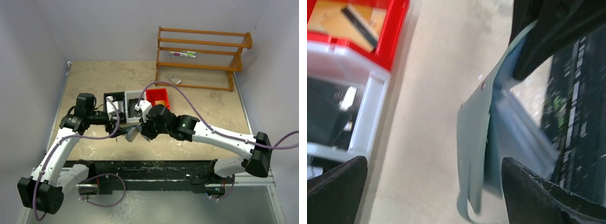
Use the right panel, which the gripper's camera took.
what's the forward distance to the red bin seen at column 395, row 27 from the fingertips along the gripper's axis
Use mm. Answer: 235mm.
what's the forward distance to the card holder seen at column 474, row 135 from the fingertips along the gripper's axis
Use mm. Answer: 29mm.
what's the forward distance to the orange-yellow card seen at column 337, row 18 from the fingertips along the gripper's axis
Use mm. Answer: 275mm.
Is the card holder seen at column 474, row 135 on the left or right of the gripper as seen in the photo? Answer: Right.
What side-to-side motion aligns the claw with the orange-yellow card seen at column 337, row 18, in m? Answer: Left by 0.152m.
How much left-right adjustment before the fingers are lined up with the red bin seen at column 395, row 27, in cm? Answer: Left by 6.1cm.
